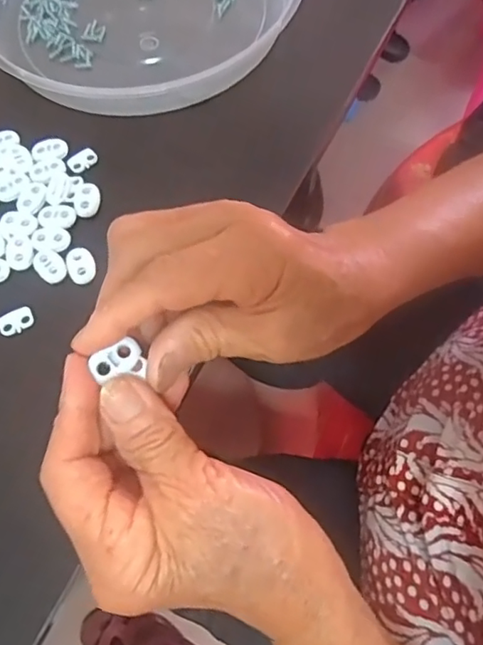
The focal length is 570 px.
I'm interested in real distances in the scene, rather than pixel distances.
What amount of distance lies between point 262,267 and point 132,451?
84 mm

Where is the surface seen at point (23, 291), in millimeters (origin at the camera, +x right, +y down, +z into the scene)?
(-124, -18, 318)

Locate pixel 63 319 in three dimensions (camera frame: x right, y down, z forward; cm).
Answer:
(-9.8, -0.2, 31.1)

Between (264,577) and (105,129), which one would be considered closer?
(264,577)

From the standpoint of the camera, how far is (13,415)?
29.6 centimetres

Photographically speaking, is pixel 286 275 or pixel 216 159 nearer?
pixel 286 275

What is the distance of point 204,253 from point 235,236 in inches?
0.51

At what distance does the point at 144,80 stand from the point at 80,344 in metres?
0.240

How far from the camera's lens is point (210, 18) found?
0.402 meters

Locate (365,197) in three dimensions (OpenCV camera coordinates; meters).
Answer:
(0.285, -0.291, 1.304)

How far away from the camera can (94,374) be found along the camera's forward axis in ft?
0.735

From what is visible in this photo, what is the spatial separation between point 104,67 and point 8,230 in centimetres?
14.2

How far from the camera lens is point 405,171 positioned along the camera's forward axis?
0.732m

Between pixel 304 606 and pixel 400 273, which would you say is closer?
pixel 304 606

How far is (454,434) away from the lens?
33.2cm

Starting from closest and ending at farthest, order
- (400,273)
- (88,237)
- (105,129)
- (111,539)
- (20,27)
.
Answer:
1. (111,539)
2. (400,273)
3. (88,237)
4. (105,129)
5. (20,27)

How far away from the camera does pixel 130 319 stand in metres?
0.215

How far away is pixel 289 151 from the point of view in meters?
0.374

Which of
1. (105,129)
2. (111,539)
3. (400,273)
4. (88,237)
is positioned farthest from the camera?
(105,129)

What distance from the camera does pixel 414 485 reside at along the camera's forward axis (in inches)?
13.58

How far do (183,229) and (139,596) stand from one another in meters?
0.129

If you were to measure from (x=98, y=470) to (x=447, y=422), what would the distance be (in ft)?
0.725

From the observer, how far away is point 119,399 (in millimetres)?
216
